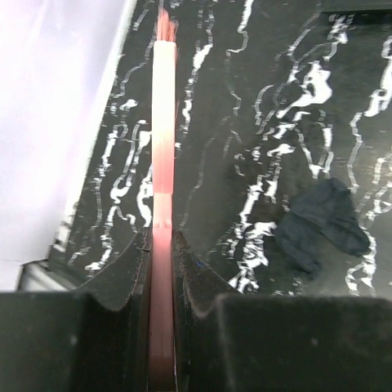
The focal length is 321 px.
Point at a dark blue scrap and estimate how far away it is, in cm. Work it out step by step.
Location: (320, 224)
Opposite edges: (278, 243), (355, 212)
Apparent size = √((355 - 278)² + (243 - 212)²) = 83 px
Physical size ≈ 7.1 cm
Distance = focal length · physical size / apparent size = 321 · 7.1 / 83 = 27.5 cm
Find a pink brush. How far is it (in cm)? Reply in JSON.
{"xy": [164, 148], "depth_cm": 13.3}
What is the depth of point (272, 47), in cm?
31.1
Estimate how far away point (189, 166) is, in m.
0.35
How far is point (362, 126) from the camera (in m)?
0.28
